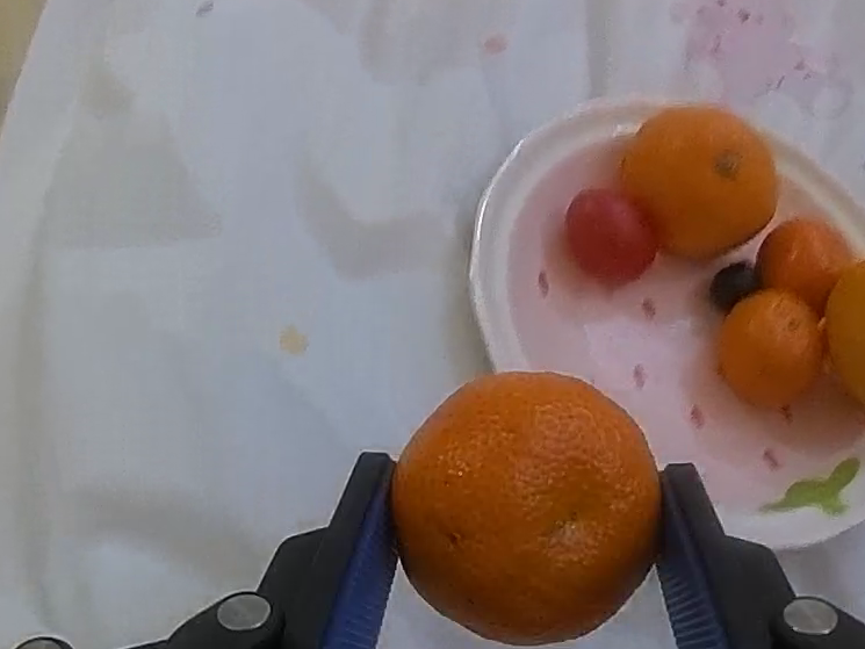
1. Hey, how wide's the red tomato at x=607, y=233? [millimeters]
I'd say 39 mm.
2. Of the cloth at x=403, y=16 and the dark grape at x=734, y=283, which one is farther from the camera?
The cloth.
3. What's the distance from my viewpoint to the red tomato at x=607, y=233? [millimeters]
About 266 mm from the camera.
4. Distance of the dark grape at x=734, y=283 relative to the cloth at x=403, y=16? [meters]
My estimate is 0.196 m.
